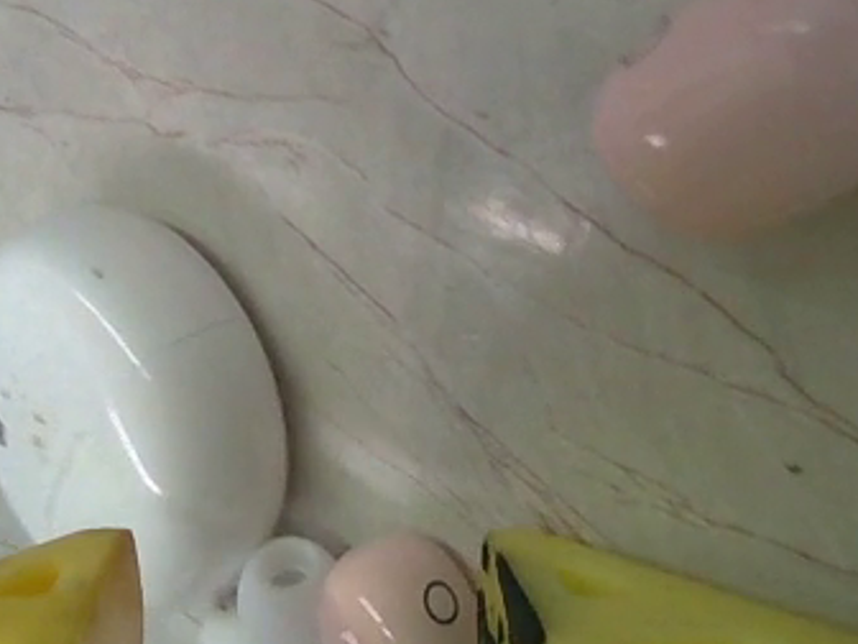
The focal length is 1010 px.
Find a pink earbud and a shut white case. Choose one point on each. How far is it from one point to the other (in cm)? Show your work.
Pink earbud: at (402, 642), depth ≈ 9.4 cm
Shut white case: at (126, 394), depth ≈ 10.4 cm
Offset in the image plane ≈ 3.5 cm
Depth offset = 10.4 − 9.4 = 1.0 cm
Distance = √(offset in the image plane² + depth offset²) = √(3.5² + 1.0²) = 3.6 cm
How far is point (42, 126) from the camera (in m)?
0.138
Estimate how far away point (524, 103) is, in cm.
8.2
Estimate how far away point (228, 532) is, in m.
0.111
